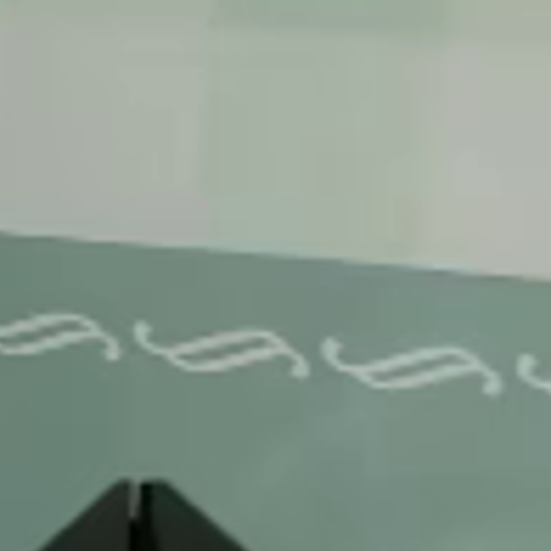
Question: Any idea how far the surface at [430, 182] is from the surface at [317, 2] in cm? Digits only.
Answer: 3.9

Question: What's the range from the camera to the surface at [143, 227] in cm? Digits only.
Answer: 24.6

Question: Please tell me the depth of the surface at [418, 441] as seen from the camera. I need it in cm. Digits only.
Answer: 25.8

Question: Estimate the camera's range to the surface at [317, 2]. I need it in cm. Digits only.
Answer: 23.5

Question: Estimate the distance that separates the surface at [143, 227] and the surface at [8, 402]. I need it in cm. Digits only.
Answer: 4.6

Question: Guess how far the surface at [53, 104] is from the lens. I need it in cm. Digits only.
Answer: 23.9

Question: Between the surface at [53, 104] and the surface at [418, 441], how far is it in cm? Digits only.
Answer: 9.7

